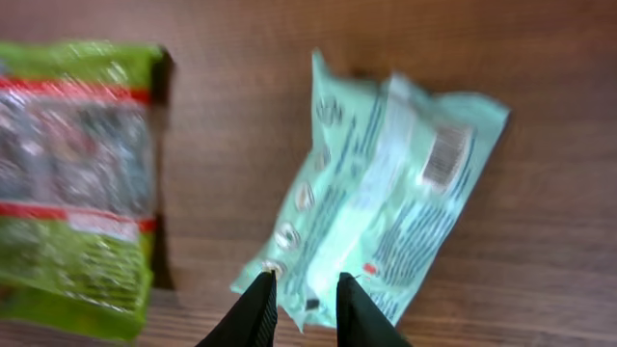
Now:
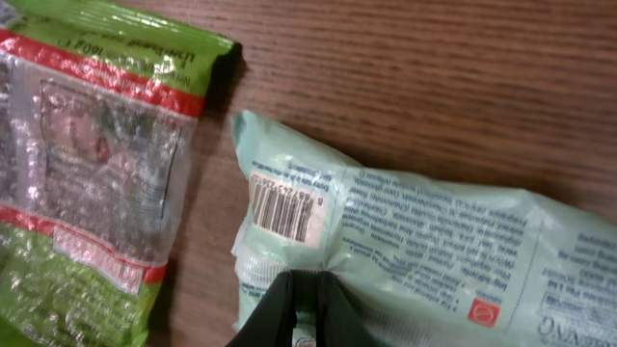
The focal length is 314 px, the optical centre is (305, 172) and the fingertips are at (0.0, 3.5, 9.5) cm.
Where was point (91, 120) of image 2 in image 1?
[77, 125]
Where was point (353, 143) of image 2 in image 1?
[263, 93]
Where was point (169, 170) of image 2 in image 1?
[139, 145]
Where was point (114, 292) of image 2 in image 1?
[121, 247]
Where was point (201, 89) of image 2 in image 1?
[146, 83]
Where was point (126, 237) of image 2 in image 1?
[121, 202]
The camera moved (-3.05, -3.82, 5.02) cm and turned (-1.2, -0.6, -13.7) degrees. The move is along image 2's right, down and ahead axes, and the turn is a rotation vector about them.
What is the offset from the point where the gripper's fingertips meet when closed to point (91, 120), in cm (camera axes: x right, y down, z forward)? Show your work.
In image 1: (77, 125)
Lens distortion: small
With the camera's turn undone = (77, 125) rotated by (1.2, 0.6, 13.7) degrees = (99, 66)
Shift in y = 66 - 120 = -54 px
Pixels from centre = 66 - 172 = -106 px
Depth = (focal length × move down - pixels from centre × move ahead) / shift = (314 × (-3.82) - (-106) × 5.02) / (-54) = (-1199.48 - (-532.12)) / (-54) = -667.36 / (-54) = 12.4 cm
Right of the camera ≈ -8.6 cm
Down from the camera ≈ -2.1 cm
Offset = (right, down, depth) - fingertips = (-8.6, -2.1, 12.4) - (0.0, 3.5, 9.5) = (-8.6, -5.6, 2.9) cm
If I closed now, would that point be between the fingertips? no
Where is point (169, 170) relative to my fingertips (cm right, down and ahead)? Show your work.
In image 1: (139, 145)
Lens distortion: small
With the camera's turn undone = (139, 145) rotated by (1.2, 0.6, 13.7) degrees = (154, 100)
Shift in y = 100 - 170 = -70 px
Pixels from centre = 100 - 172 = -72 px
Depth = (focal length × move down - pixels from centre × move ahead) / shift = (314 × (-3.82) - (-72) × 5.02) / (-70) = (-1199.48 - (-361.44)) / (-70) = -838.04 / (-70) = 12.0 cm
Right of the camera = (x - centre x) × depth / focal length = (169 - 305) × 12.0 / 314 = -5.2 cm
Down from the camera = (y - centre y) × depth / focal length = (170 - 172) × 12.0 / 314 = -0.1 cm
Offset = (right, down, depth) - fingertips = (-5.2, -0.1, 12.0) - (0.0, 3.5, 9.5) = (-5.2, -3.6, 2.5) cm
If I closed now, would that point be between the fingertips? no
